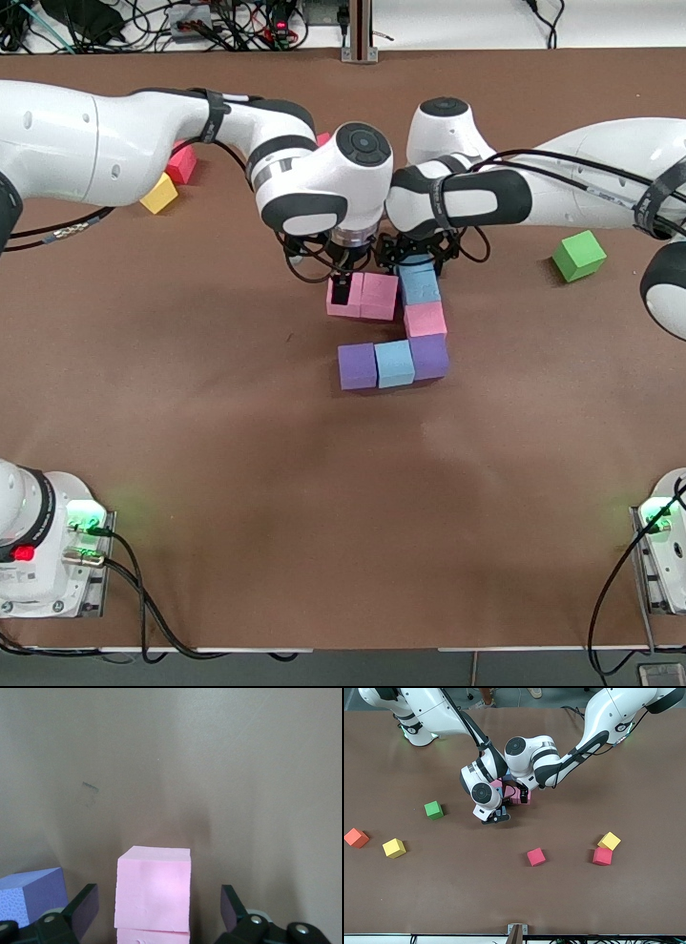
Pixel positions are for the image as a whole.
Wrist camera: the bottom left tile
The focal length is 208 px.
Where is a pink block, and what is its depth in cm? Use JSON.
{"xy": [153, 894], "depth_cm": 16.9}
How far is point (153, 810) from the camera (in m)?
0.226
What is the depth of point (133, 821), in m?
0.227
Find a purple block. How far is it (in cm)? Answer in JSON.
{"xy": [31, 896], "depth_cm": 18.2}
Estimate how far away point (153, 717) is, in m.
0.222
